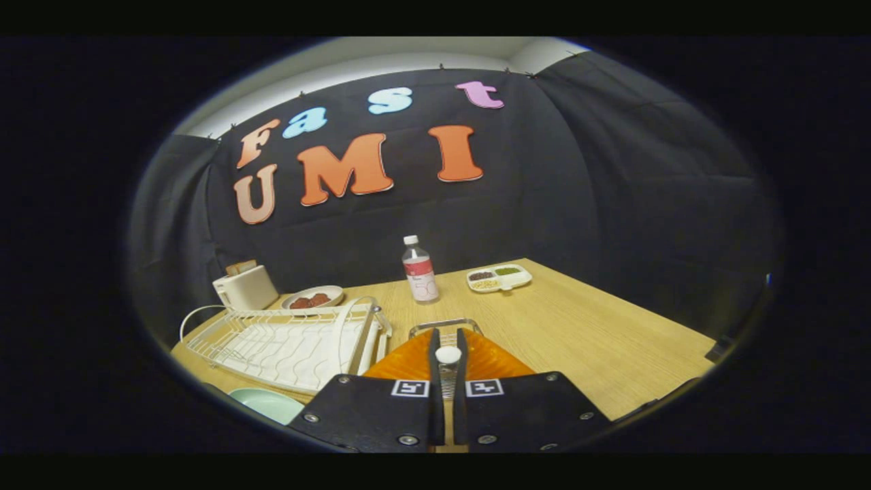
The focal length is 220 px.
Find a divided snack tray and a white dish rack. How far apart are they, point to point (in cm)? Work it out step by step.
Divided snack tray: pixel (497, 283), depth: about 52.2 cm
White dish rack: pixel (276, 349), depth: about 30.6 cm
Offset in the image plane: about 47.5 cm
Depth offset = 52.2 - 30.6 = 21.6 cm
Straight-line distance = sqrt(offset in the image plane^2 + depth offset^2) = sqrt(47.5^2 + 21.6^2) = 52.2 cm
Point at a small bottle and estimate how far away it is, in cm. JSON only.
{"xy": [416, 257], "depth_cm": 46.7}
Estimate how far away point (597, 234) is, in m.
0.756
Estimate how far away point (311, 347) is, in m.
0.323
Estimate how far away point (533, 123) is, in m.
0.664
